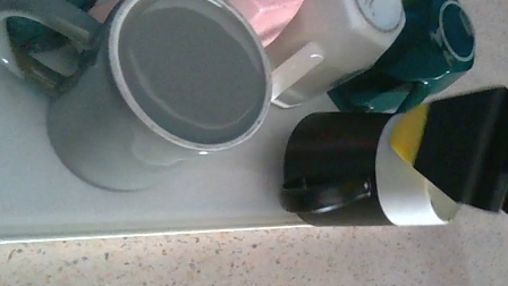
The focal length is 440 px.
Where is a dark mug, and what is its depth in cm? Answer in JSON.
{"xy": [346, 178], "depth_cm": 27.1}
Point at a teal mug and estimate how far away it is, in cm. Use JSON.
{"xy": [430, 56], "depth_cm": 32.0}
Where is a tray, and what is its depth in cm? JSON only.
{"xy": [14, 194], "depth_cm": 23.5}
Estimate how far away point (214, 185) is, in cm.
31.4
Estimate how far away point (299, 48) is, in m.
0.28
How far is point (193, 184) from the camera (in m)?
0.30
